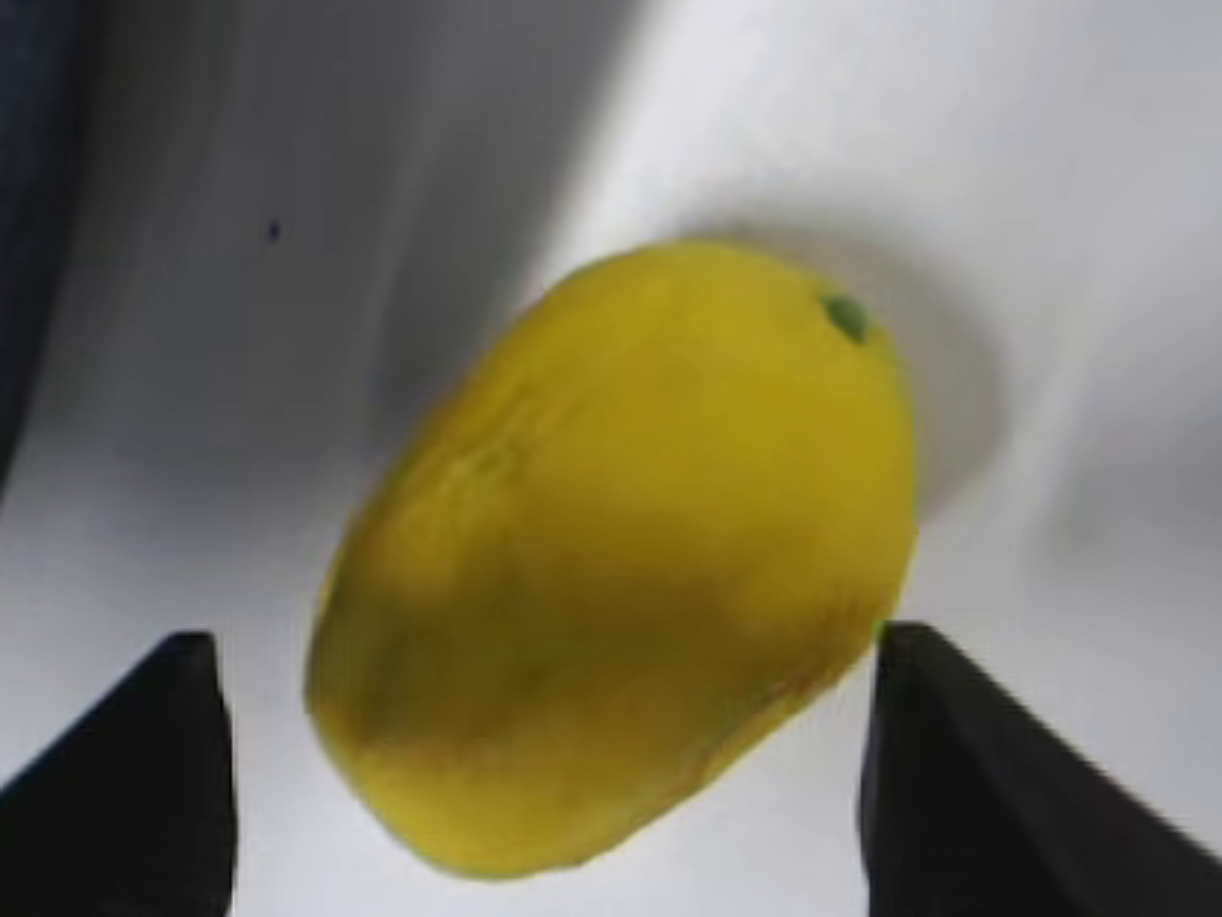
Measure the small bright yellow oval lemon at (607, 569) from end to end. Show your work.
Physical size ~ 6.5 cm
Opposite edges: (370, 808), (862, 315)
Apparent size = sqrt((862 - 370)**2 + (808 - 315)**2) = 697 px
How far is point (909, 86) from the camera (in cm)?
14.1
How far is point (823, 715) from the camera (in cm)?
16.2
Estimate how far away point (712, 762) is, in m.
0.128
